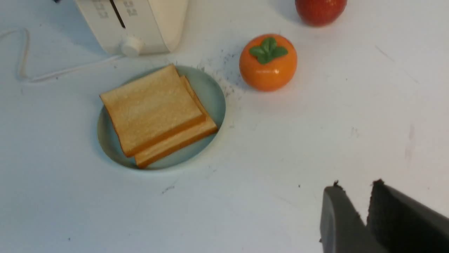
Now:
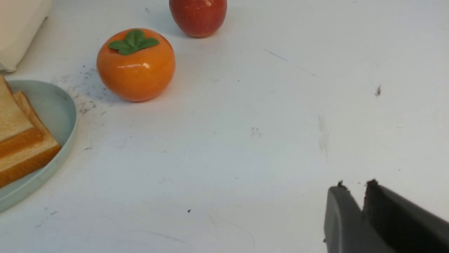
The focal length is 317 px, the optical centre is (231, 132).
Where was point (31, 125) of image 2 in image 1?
[200, 112]
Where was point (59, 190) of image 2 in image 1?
[216, 156]
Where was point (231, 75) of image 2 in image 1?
[340, 72]
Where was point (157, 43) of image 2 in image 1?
[286, 52]
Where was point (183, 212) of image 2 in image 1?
[294, 186]
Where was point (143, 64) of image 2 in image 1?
[274, 70]
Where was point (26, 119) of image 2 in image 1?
[197, 107]
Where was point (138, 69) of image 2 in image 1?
[270, 74]
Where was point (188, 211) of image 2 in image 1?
[299, 185]
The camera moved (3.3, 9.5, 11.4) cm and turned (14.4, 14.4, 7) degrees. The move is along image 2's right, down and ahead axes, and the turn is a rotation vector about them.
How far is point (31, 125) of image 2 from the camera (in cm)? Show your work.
Match in image 1: (200, 112)
Lens distortion: small
With the camera's turn undone = (200, 112) rotated by (-14.4, -14.4, -7) degrees = (117, 203)
Shift in x = 117 - 31 = 86 px
Pixels from centre = 117 - 231 = -114 px
Depth = (focal length * move right - pixels from centre * move ahead) / shift = (317 * 3.3 - (-114) * 11.4) / 86 = (1046.1 - (-1299.6)) / 86 = 2345.7 / 86 = 27.3 cm
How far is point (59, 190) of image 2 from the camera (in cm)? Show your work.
Match in image 1: (216, 156)
Lens distortion: small
With the camera's turn undone = (216, 156) rotated by (-14.4, -14.4, -7) degrees = (139, 250)
Shift in x = 139 - 59 = 80 px
Pixels from centre = 139 - 231 = -92 px
Depth = (focal length * move right - pixels from centre * move ahead) / shift = (317 * 3.3 - (-92) * 11.4) / 80 = (1046.1 - (-1048.8)) / 80 = 2094.9 / 80 = 26.2 cm
